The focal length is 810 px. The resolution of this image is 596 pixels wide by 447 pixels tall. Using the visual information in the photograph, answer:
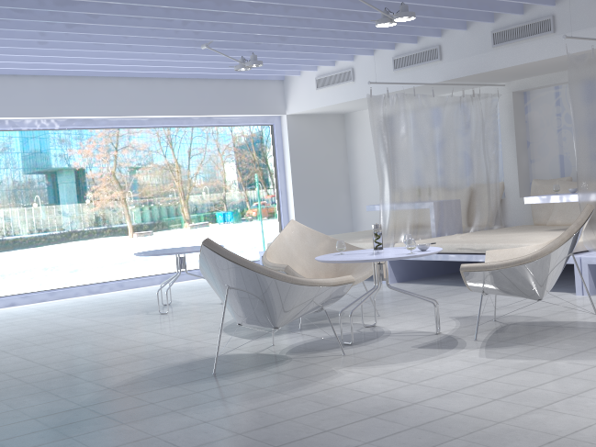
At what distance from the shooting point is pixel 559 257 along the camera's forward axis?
4.72 metres

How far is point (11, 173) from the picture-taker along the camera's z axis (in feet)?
34.0

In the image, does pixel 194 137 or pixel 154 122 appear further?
pixel 194 137

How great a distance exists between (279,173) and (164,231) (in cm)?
200

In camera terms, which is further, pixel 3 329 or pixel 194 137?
pixel 194 137

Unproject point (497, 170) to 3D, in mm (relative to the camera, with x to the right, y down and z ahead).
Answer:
(2206, -590, 9004)

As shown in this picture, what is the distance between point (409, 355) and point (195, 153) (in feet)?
25.9

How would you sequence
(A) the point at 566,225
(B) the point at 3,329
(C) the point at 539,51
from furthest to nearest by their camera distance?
(A) the point at 566,225
(C) the point at 539,51
(B) the point at 3,329

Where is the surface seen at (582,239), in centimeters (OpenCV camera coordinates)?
(217, 12, 620)

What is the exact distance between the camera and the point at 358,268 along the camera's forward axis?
6.17 meters

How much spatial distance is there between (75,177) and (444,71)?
5187 mm

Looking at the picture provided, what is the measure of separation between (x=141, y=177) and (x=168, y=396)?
7677 millimetres

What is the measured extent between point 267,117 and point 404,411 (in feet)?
25.1

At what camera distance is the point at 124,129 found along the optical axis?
37.1 ft

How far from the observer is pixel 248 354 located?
16.4 feet

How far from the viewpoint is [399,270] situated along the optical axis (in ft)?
26.3

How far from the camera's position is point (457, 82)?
8.71m

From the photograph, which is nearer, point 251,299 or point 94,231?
point 251,299

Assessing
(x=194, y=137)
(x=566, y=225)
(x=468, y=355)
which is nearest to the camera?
(x=468, y=355)

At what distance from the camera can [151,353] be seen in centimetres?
530

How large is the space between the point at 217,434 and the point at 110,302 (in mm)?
5245

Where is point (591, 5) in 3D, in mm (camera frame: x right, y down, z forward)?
(2551, -1889, 7062)

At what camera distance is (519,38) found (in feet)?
25.2
